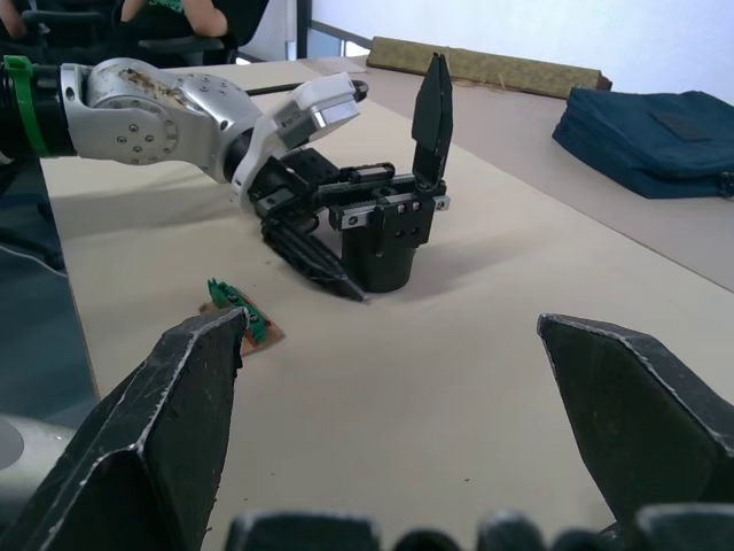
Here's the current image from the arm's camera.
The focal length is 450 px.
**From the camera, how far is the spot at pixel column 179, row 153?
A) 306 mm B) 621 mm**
A) 306 mm

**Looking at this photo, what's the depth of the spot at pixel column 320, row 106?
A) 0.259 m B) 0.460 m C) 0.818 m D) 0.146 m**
A) 0.259 m

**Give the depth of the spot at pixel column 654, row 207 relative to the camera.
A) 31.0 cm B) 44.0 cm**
B) 44.0 cm

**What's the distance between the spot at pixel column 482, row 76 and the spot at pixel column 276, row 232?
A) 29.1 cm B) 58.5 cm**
B) 58.5 cm

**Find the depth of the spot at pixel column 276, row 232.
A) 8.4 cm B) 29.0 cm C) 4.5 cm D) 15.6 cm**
B) 29.0 cm

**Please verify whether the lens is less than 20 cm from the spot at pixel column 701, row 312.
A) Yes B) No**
B) No

